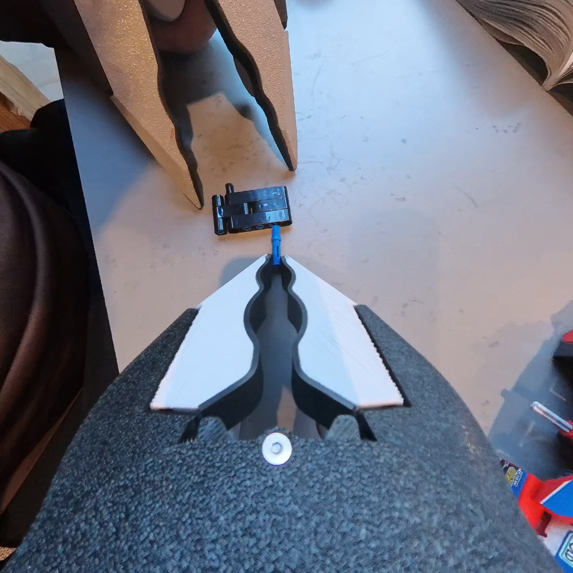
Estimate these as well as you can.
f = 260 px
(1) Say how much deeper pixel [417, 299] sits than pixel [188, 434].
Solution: 90mm
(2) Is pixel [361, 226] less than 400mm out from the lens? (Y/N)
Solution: Y
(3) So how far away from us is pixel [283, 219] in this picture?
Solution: 154mm
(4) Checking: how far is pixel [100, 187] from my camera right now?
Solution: 167mm
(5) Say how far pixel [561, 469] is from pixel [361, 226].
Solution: 155mm
